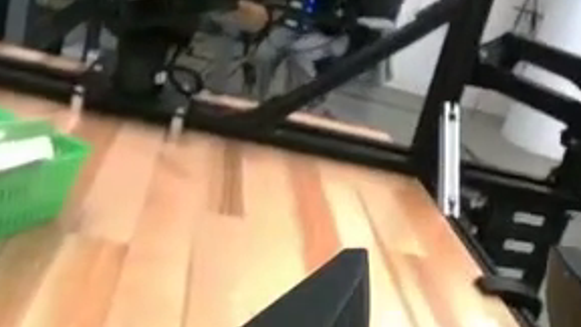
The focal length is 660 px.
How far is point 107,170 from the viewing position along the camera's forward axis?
633 millimetres

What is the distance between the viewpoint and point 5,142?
0.466 m

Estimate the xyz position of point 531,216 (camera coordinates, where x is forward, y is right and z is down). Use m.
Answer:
(0.848, 0.327, 0.073)

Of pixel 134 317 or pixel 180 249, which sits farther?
pixel 180 249

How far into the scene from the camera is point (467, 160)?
83.3 centimetres

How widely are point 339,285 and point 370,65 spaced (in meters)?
0.718

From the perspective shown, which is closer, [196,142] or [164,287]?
[164,287]

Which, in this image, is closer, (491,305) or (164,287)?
(164,287)

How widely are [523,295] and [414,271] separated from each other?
101mm

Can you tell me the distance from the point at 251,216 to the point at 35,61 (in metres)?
0.381

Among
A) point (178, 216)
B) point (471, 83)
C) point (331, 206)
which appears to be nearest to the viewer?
point (178, 216)

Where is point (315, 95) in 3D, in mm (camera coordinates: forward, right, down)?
(808, 33, -83)

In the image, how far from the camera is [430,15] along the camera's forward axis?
76.2 cm

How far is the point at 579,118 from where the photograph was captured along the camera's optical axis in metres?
0.804

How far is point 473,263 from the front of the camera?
61.5 cm

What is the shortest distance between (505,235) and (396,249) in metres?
0.313

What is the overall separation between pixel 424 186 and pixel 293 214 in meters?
0.238

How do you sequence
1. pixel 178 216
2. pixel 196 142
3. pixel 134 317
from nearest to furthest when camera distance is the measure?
1. pixel 134 317
2. pixel 178 216
3. pixel 196 142

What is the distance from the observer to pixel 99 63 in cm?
83.0

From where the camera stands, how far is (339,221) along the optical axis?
0.640 m

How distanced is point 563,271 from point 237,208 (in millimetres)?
529

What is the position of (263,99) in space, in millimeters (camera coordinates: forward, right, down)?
(839, -31, -80)

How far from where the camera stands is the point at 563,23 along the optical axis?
3.587 metres
